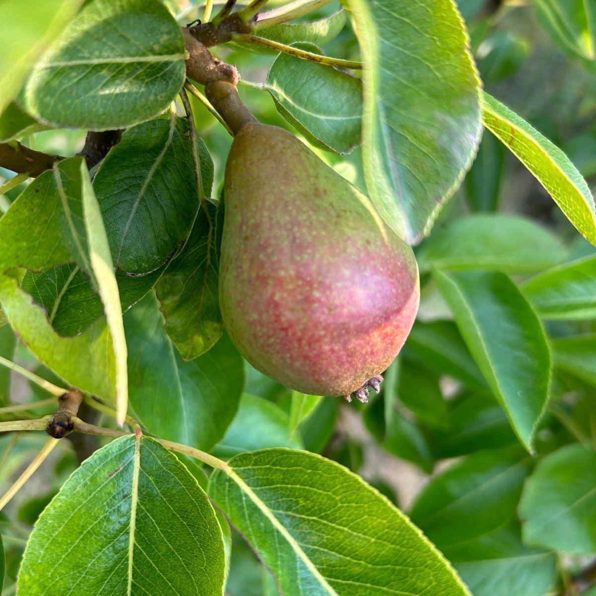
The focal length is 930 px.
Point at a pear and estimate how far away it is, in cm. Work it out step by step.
Location: (310, 270)
Edges: (250, 122), (364, 399)
Size in pixels = √((364 − 250)² + (399 − 122)²) = 300 px
Actual size ≈ 7.3 cm
Depth = focal length × actual size ÷ size in pixels = 930 × 7.3 ÷ 300 = 22.6 cm
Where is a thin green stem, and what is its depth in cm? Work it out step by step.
Location: (166, 443)
Edges: (72, 420), (229, 466)
Size in pixels = √((229 − 72)² + (466 − 420)²) = 164 px
Actual size ≈ 4.6 cm
Depth = focal length × actual size ÷ size in pixels = 930 × 4.6 ÷ 164 = 26.1 cm
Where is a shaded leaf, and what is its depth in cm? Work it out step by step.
Location: (503, 342)
Edges: (469, 273), (531, 448)
Size in pixels = √((531 − 469)² + (448 − 273)²) = 186 px
Actual size ≈ 6.7 cm
Depth = focal length × actual size ÷ size in pixels = 930 × 6.7 ÷ 186 = 33.5 cm
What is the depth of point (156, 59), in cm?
21.6
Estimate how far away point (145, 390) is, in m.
0.302
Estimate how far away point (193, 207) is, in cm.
25.7
